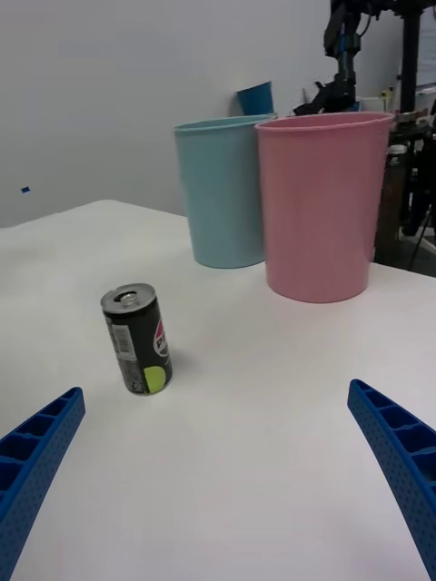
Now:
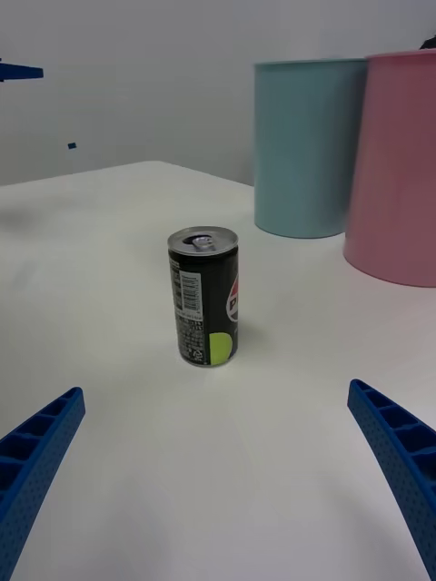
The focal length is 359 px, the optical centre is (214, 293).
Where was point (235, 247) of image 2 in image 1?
[154, 299]
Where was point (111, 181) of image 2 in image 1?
[63, 225]
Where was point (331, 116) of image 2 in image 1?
[238, 168]
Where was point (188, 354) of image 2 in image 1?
[130, 386]
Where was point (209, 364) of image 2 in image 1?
[148, 392]
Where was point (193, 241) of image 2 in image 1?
[121, 299]
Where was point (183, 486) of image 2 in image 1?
[126, 490]
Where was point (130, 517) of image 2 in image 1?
[87, 519]
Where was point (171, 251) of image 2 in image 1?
[104, 311]
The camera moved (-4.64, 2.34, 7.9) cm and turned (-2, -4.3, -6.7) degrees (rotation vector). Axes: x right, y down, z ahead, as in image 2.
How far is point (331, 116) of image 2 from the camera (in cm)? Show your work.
In image 1: (238, 168)
Lens distortion: small
Corrected for the turn = (238, 168) rotated by (2, 4.3, 6.7) degrees = (281, 158)
Disparity in x = 281 - 331 = -50 px
Pixels from centre = 281 - 214 = 67 px
Depth = (focal length × move right - pixels from centre × move ahead) / disparity = (359 × (-4.64) - 67 × 7.9) / (-50) = (-1665.76 - 529.3) / (-50) = -2195.06 / (-50) = 43.9 cm
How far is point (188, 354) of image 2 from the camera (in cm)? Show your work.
In image 1: (130, 386)
Lens distortion: small
Corrected for the turn = (130, 386) rotated by (2, 4.3, 6.7) degrees = (149, 363)
Disparity in x = 149 - 188 = -39 px
Pixels from centre = 149 - 214 = -65 px
Depth = (focal length × move right - pixels from centre × move ahead) / disparity = (359 × (-4.64) - (-65) × 7.9) / (-39) = (-1665.76 - (-513.5)) / (-39) = -1152.26 / (-39) = 29.5 cm
